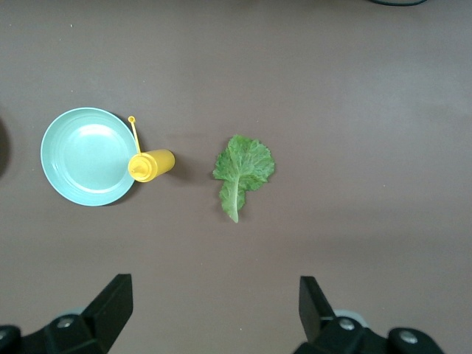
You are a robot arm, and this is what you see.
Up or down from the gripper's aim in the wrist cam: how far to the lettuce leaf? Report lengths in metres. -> Up by 0.037 meters.
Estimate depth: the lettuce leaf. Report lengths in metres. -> About 0.577 meters.
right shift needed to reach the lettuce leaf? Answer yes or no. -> Yes.
